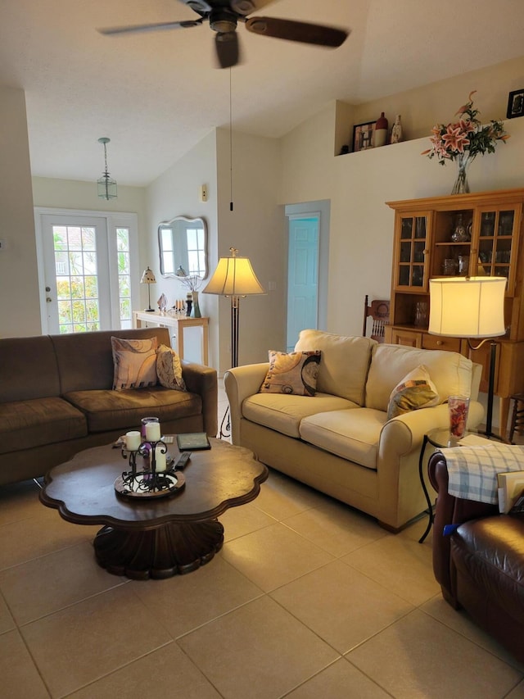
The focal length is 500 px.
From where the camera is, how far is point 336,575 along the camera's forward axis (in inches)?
89.0

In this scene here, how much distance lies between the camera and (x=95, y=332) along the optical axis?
12.4ft

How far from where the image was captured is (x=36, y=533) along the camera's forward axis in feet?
8.50

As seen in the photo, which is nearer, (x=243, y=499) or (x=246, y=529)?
(x=243, y=499)

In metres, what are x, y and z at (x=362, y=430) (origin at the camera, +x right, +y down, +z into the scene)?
(0.56, 0.45, 2.76)

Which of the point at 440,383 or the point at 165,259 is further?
the point at 165,259

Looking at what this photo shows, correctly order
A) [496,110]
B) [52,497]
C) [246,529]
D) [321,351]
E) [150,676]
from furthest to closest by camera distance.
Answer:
[496,110], [321,351], [246,529], [52,497], [150,676]

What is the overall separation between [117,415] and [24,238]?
7.67 ft

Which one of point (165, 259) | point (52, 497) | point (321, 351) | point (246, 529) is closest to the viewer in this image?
point (52, 497)

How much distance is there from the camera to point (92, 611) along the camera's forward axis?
2.01 meters

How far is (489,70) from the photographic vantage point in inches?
167

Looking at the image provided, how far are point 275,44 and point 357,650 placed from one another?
421 cm

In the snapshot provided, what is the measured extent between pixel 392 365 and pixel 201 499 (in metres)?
1.62

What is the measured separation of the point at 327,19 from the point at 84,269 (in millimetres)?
4495

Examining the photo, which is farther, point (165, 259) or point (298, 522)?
point (165, 259)

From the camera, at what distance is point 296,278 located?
7336 millimetres

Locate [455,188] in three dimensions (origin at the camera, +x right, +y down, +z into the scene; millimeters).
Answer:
(1632, -1359, 4195)

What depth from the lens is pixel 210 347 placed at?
605cm

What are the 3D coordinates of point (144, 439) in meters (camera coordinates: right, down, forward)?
(-0.55, 0.42, 2.32)

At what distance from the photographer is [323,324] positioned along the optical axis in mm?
6781

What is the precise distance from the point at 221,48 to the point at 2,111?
100 inches

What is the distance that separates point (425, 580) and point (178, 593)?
3.58 ft

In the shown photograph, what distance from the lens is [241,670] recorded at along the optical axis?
1.72 m
